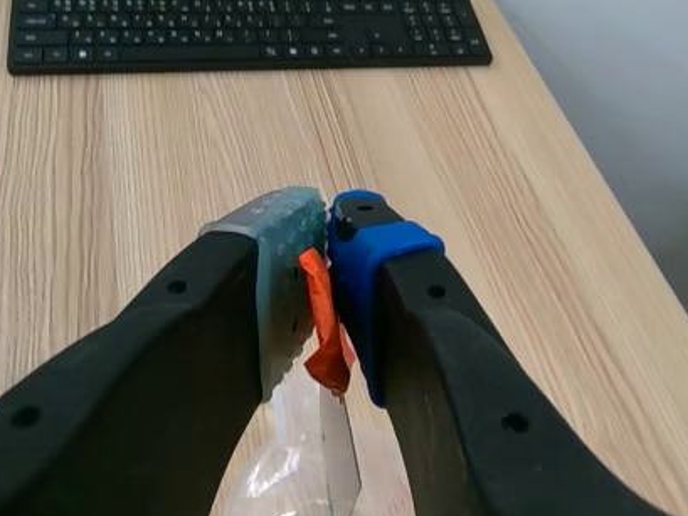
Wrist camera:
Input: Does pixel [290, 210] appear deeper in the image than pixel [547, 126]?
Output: no
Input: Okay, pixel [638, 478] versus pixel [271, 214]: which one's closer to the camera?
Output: pixel [271, 214]
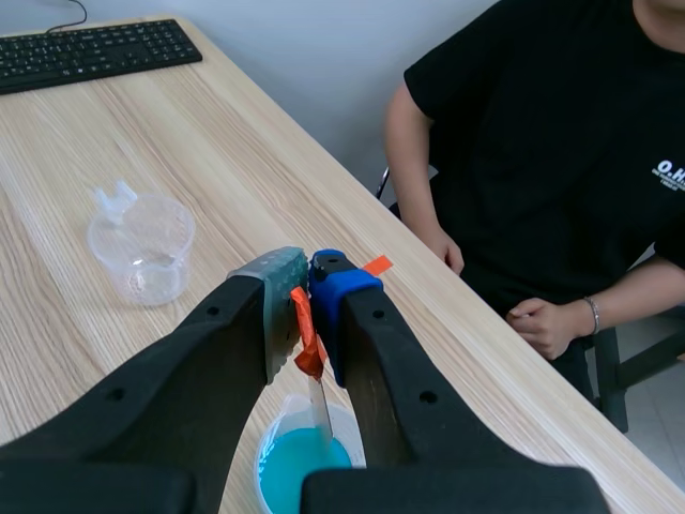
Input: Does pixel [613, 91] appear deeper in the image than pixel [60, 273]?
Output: yes
